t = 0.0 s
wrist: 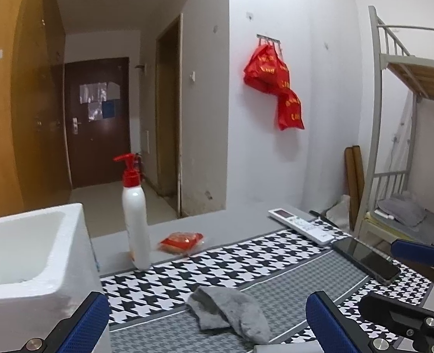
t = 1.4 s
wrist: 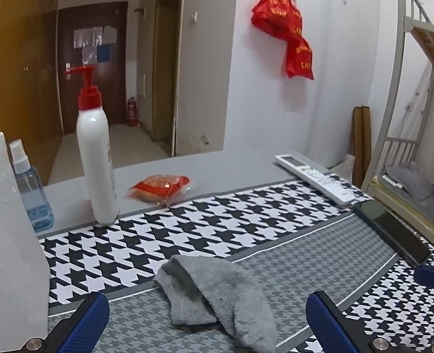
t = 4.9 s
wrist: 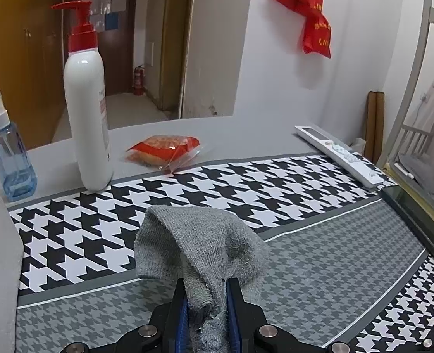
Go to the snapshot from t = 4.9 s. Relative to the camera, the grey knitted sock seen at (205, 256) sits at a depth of 0.098 m.
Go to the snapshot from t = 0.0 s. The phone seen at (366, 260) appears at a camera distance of 0.395 m.
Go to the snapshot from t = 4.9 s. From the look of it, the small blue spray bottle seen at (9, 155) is 0.188 m from the camera.
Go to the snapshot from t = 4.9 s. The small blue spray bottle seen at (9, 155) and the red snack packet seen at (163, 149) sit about 0.183 m from each other.
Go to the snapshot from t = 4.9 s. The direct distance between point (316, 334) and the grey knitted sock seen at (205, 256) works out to 0.114 m.
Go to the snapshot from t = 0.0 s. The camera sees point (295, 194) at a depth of 1.882 m.
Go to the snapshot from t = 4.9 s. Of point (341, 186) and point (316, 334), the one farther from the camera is point (341, 186).
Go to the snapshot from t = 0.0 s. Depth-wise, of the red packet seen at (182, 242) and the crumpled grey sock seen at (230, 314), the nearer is the crumpled grey sock.
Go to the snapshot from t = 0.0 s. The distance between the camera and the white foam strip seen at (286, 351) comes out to 0.215 m.
